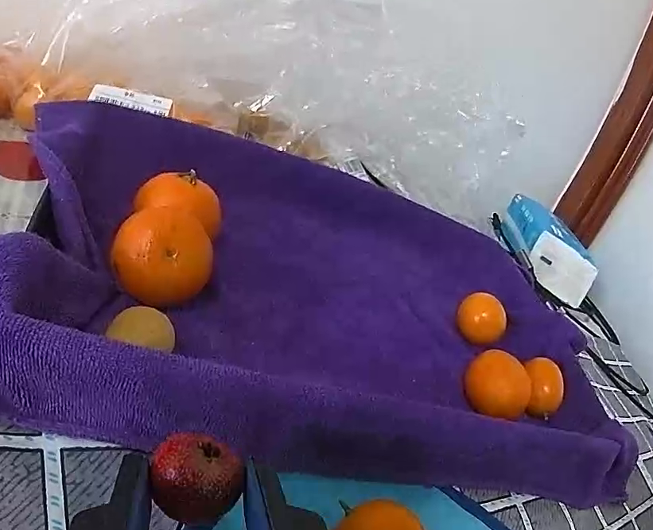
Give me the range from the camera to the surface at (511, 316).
Approx. 0.35 meters
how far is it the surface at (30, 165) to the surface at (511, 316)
Approx. 0.34 meters
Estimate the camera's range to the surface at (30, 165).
Approx. 0.24 meters
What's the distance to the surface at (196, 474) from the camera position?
Approx. 0.10 meters
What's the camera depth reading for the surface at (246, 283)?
Approx. 0.23 meters
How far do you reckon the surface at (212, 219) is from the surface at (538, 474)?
Approx. 0.20 meters
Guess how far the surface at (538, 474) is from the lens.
Approx. 0.21 meters
